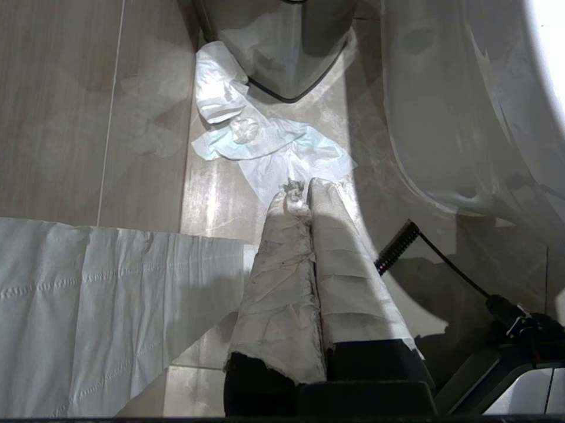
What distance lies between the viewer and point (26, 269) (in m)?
0.122

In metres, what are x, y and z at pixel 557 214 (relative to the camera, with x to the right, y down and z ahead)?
(0.190, 0.002, 0.269)

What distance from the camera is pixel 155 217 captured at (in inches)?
19.92

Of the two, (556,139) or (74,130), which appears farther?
(74,130)

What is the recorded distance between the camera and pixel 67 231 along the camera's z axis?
0.144 m

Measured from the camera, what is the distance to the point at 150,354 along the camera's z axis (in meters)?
0.239

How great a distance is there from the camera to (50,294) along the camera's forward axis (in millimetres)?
137

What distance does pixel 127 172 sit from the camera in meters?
0.415

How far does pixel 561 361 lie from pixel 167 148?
524 mm

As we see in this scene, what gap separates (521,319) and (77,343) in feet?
1.584

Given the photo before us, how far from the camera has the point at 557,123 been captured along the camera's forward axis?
0.766 ft

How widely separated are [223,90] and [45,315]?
1.789 feet

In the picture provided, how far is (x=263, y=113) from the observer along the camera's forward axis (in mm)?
642

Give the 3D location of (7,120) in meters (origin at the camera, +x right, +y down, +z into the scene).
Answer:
(-0.173, -0.058, 0.233)

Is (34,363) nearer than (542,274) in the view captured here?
Yes

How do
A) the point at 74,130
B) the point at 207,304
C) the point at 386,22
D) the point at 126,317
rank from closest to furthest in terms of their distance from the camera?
the point at 126,317
the point at 74,130
the point at 207,304
the point at 386,22

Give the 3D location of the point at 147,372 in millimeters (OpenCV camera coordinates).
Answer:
(-85, 101, 236)

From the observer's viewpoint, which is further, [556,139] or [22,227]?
[556,139]

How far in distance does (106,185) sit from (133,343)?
0.668ft

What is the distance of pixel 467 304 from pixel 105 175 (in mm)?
566

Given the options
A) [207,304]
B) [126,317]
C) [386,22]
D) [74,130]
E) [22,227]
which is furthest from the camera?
[386,22]

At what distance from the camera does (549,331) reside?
1.497ft

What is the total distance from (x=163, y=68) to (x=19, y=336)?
0.457 meters
